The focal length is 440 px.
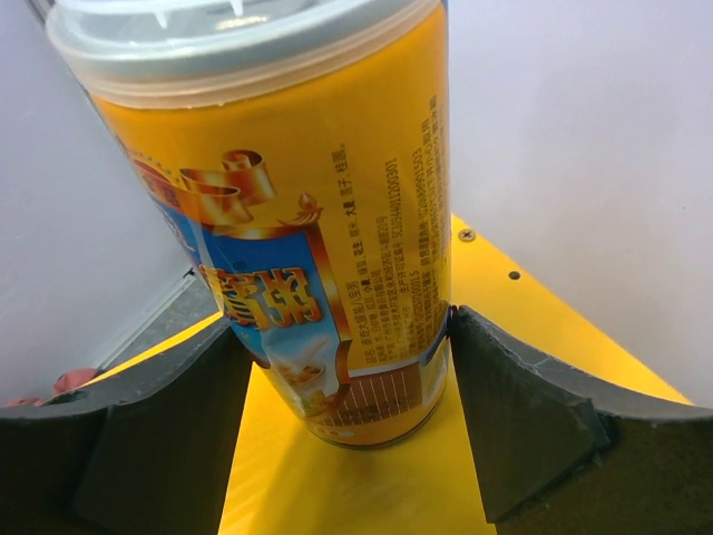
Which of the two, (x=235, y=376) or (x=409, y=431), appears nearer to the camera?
(x=235, y=376)

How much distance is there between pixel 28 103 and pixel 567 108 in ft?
1.934

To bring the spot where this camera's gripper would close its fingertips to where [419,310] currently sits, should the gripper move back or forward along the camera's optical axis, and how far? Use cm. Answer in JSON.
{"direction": "back", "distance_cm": 4.8}

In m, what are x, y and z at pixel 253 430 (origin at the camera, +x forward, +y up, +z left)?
(0.166, -0.062, 0.039)

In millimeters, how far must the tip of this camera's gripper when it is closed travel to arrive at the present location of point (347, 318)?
59

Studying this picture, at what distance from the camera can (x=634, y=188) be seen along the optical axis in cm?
26.4

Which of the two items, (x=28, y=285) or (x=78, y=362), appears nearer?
(x=28, y=285)

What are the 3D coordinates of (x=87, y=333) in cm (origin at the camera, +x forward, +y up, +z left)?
(67.6, -10.2, 42.2)

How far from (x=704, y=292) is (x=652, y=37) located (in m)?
0.174

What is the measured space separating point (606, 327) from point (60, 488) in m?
0.386

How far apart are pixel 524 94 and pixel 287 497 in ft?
0.821

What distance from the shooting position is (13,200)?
0.536 meters

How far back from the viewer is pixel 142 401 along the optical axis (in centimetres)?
7.1

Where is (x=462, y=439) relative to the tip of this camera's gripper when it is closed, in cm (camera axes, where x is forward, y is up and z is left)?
(0.1, -4.2, -3.9)

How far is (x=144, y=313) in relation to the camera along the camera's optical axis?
0.707 m

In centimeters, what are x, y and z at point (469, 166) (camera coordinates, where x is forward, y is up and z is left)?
(32.3, 7.6, -8.4)

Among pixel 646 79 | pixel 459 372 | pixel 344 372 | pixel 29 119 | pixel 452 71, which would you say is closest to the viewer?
pixel 344 372

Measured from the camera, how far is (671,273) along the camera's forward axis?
11.38 inches

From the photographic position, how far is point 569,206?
0.298 m

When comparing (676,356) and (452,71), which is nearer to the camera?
(452,71)

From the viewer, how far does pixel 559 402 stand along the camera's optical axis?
0.072m

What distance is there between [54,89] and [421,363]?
622 millimetres

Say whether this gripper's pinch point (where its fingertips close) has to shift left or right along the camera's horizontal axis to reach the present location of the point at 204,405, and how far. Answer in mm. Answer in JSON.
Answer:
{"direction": "left", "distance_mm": 33}

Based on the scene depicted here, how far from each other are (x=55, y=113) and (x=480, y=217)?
21.25 inches

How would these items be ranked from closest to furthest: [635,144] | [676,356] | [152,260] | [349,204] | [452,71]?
[349,204]
[635,144]
[452,71]
[676,356]
[152,260]

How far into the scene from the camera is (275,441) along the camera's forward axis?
0.161 meters

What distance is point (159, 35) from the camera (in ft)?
0.178
